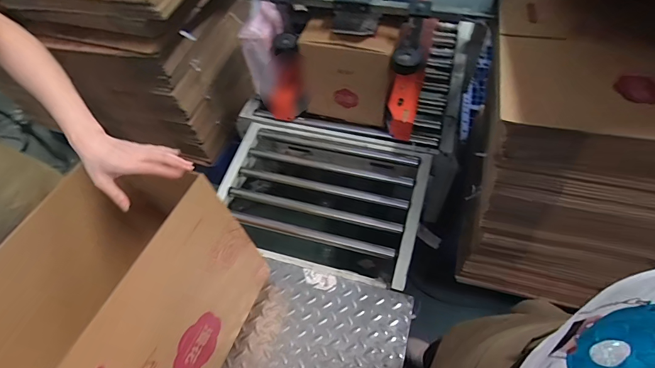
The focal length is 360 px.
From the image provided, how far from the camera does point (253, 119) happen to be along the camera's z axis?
1.22m

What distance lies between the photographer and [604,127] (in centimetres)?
61.3

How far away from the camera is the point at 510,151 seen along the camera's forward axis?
704 millimetres

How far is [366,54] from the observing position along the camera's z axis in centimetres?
97.8

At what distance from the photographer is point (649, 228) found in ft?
2.53

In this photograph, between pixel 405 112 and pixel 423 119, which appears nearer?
pixel 405 112

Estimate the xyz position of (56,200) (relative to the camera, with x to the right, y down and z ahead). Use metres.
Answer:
(-0.522, 0.031, 0.692)

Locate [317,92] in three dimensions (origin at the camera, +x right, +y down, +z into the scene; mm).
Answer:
(-33, -286, 1132)

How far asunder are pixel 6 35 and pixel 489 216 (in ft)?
3.40

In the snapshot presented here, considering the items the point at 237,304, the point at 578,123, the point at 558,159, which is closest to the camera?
the point at 578,123

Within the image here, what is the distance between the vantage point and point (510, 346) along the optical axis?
1.377ft

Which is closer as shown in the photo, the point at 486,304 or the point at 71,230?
the point at 71,230

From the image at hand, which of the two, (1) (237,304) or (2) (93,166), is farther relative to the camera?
(1) (237,304)

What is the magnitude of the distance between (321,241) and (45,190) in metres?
0.62

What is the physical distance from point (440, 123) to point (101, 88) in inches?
47.42

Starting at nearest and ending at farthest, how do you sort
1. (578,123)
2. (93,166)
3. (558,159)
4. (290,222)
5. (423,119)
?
(93,166)
(578,123)
(558,159)
(290,222)
(423,119)

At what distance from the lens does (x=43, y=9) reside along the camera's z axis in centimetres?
102.6

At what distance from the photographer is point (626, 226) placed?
2.584 ft

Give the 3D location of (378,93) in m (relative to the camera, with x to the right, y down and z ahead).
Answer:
(0.156, -0.279, 1.122)

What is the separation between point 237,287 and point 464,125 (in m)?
1.31

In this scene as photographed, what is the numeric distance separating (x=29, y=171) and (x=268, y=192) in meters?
0.57

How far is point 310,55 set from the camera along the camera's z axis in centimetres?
102.2

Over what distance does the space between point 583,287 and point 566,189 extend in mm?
504
